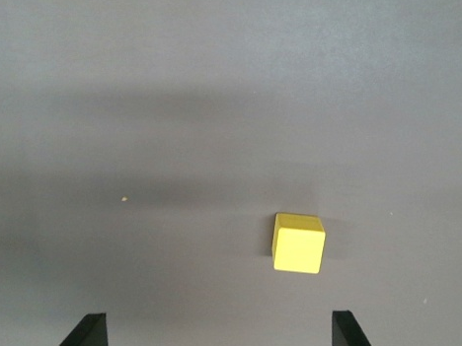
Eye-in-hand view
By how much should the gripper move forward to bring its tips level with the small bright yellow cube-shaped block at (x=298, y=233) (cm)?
24.2 cm.
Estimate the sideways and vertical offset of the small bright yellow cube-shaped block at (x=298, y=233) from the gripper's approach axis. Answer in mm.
70 mm to the right and 25 mm down.
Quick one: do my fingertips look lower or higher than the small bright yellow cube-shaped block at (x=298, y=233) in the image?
Lower.
